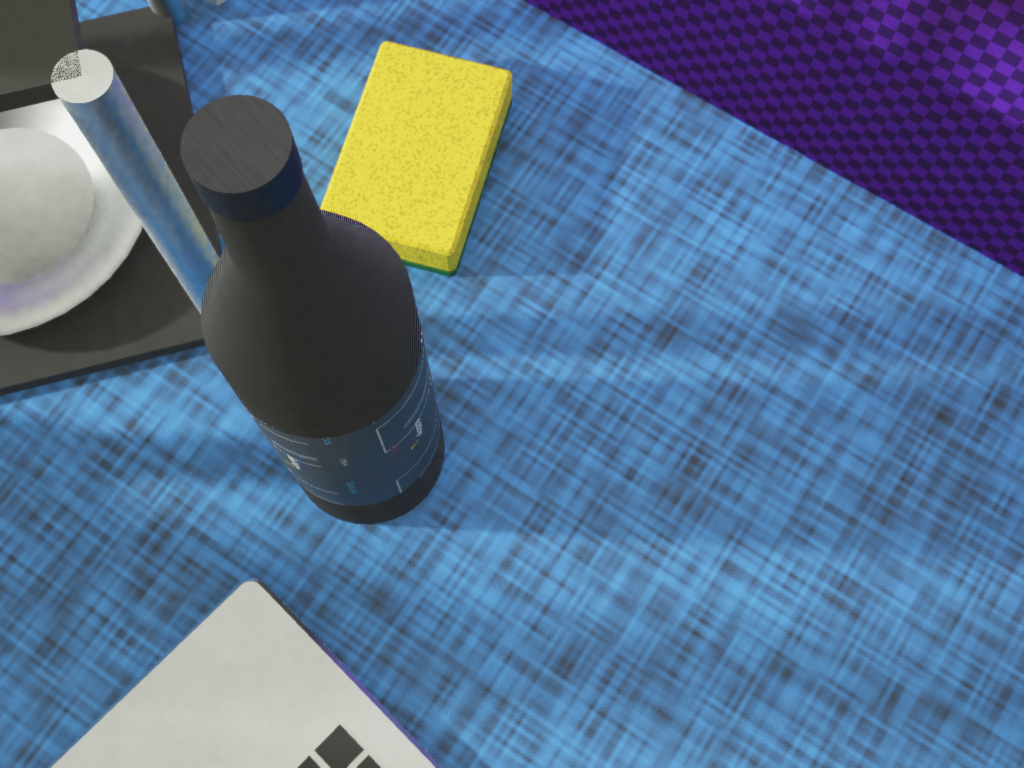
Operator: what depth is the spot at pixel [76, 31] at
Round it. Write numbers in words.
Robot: forty-two centimetres
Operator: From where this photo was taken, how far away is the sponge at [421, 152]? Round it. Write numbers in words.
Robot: sixty-three centimetres
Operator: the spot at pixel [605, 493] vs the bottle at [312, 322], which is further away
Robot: the spot at pixel [605, 493]
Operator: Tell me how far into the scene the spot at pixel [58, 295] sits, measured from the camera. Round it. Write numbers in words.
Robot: sixty-two centimetres
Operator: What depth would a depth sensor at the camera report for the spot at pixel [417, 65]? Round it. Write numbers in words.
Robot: sixty-five centimetres
